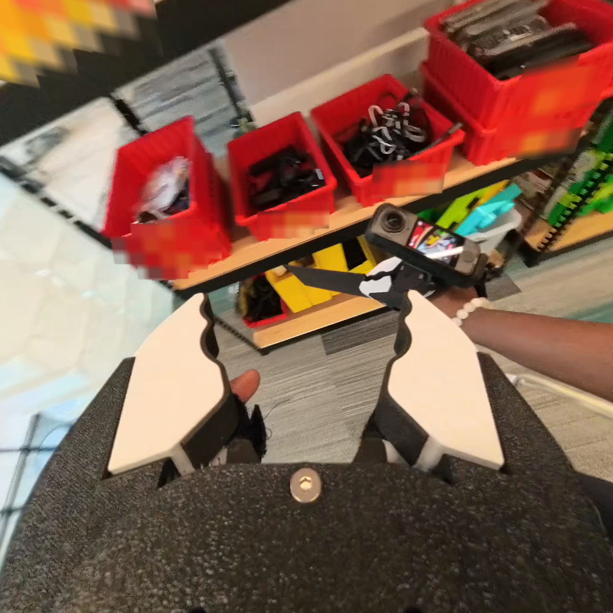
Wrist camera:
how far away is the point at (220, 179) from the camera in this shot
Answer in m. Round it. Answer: 0.91
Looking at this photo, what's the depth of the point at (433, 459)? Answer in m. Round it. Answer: 0.06
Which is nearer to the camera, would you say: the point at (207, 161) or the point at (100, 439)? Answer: point at (100, 439)
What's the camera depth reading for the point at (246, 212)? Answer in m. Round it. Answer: 0.74
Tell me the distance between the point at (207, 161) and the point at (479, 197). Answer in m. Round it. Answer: 0.87
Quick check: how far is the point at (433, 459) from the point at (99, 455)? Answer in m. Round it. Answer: 0.08
